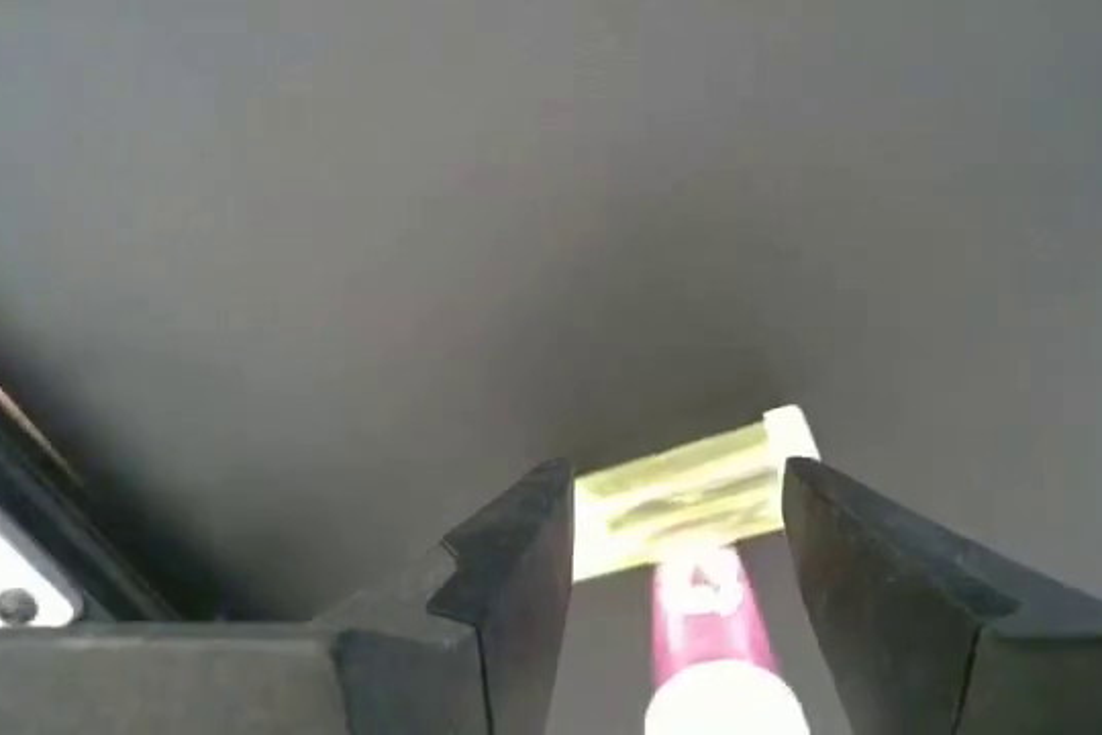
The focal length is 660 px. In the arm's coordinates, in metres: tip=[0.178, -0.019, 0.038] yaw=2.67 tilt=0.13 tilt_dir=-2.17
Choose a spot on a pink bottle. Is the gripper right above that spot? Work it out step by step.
Pink bottle: at (698, 611)
Where the gripper would land: (650, 405)
Offset right in the image: about 0.006 m
Offset up in the image: about -0.028 m
Image right, in the arm's axes = (cos(yaw), sin(yaw)) = (cos(2.67), sin(2.67)) = (-0.891, 0.454)
Image up, in the arm's axes = (-sin(yaw), cos(yaw)) = (-0.454, -0.891)
Move = offset right * image right + offset up * image up = 0.006 * (-0.891, 0.454) + (-0.028) * (-0.454, -0.891) = (0.007, 0.028) m
New position = tip + move = (0.178, -0.019) + (0.007, 0.028) = (0.185, 0.009) m
Length of the move = sqrt(0.007^2 + 0.028^2) = 0.029 m
Lined up (within 0.02 m)? 0.029 >= 0.02, so no
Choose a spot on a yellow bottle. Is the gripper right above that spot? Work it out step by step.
Yellow bottle: at (692, 486)
Where the gripper would land: (650, 405)
Offset right in the image: about 0.008 m
Offset up in the image: about -0.012 m
Image right, in the arm's axes = (cos(yaw), sin(yaw)) = (cos(2.67), sin(2.67)) = (-0.891, 0.454)
Image up, in the arm's axes = (-sin(yaw), cos(yaw)) = (-0.454, -0.891)
Move = offset right * image right + offset up * image up = 0.008 * (-0.891, 0.454) + (-0.012) * (-0.454, -0.891) = (-0.002, 0.014) m
New position = tip + move = (0.178, -0.019) + (-0.002, 0.014) = (0.176, -0.005) m
Length of the move = sqrt((-0.002)^2 + 0.014^2) = 0.014 m
Lined up (within 0.02 m)? 0.014 < 0.02, so yes
